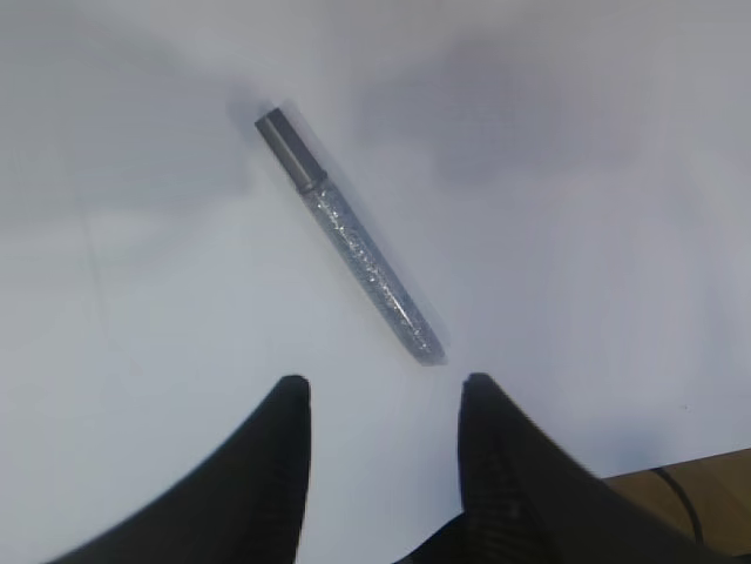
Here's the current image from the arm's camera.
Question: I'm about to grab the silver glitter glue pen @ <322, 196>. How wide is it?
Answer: I'd say 1.4 cm.

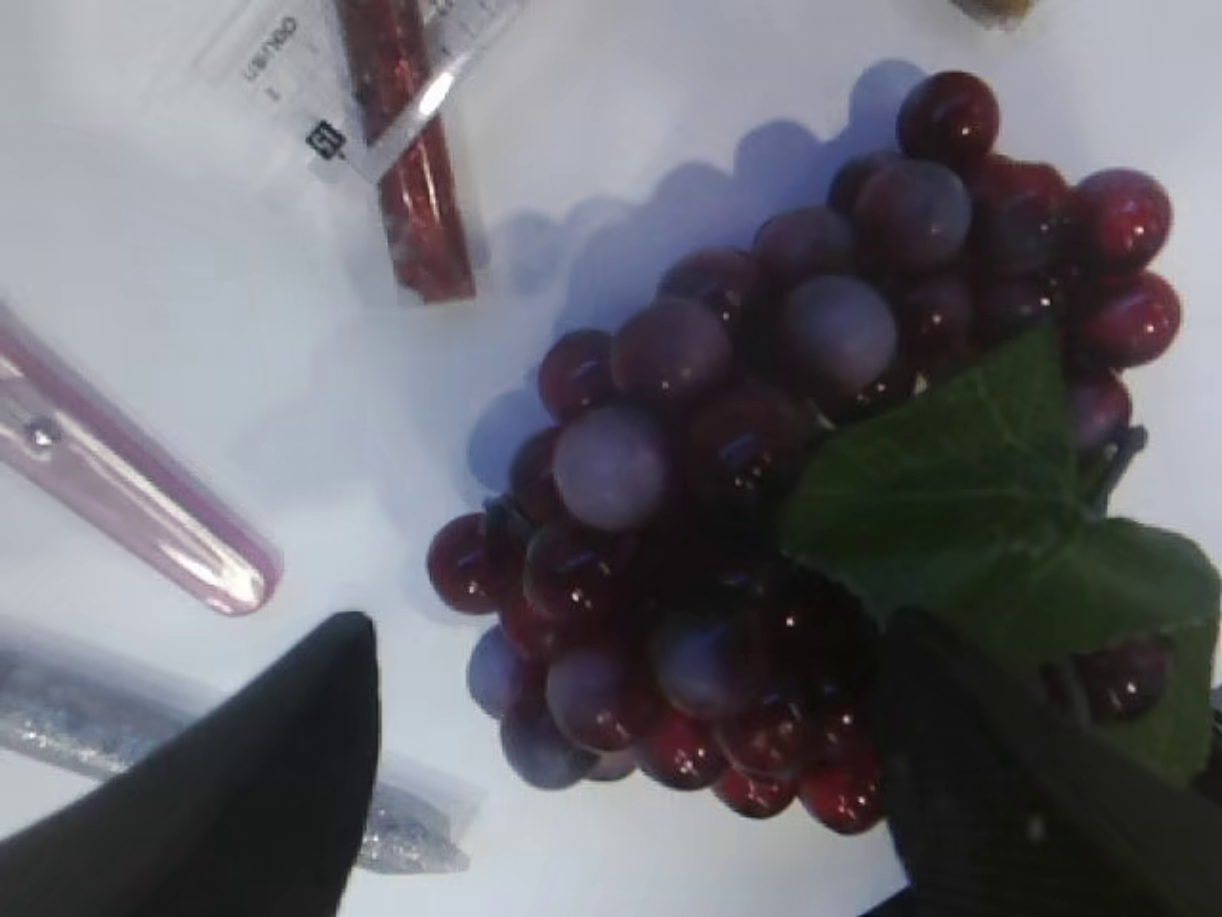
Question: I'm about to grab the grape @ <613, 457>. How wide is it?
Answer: I'd say 1.7 cm.

